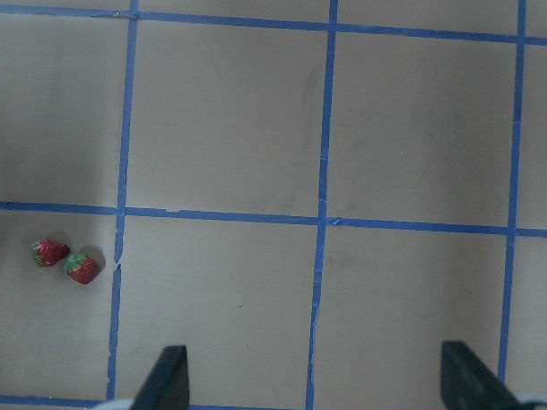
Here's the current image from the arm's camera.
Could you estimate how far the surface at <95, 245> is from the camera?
19.9 in

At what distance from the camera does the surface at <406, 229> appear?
20.0 in

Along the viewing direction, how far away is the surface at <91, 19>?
20.0 in

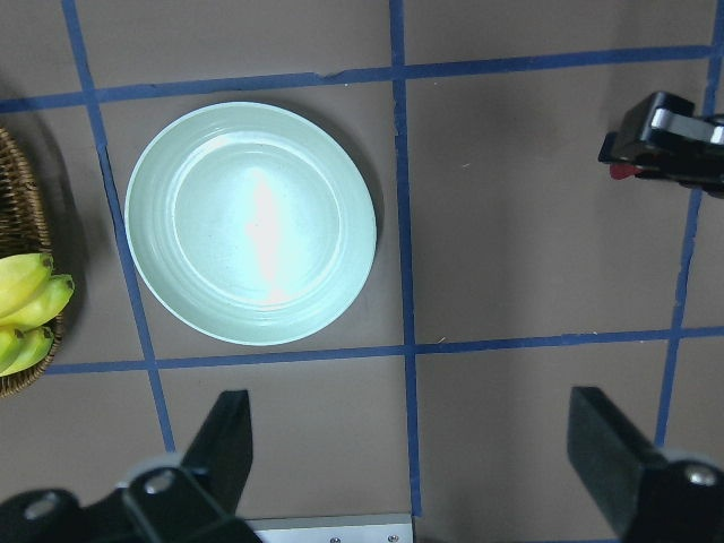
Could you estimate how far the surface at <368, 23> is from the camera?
15.3 in

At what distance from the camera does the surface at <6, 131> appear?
15.2 in

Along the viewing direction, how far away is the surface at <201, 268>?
17.5 in

